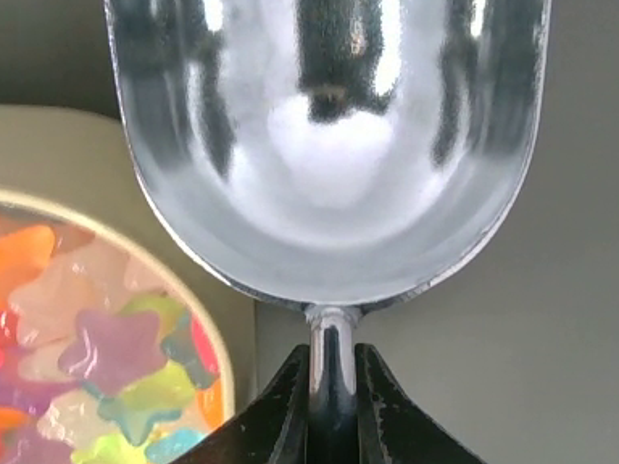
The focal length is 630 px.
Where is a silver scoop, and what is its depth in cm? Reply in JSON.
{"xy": [329, 41], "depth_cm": 9.3}
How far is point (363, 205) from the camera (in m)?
0.101
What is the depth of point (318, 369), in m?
0.107
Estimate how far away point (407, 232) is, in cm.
10.2
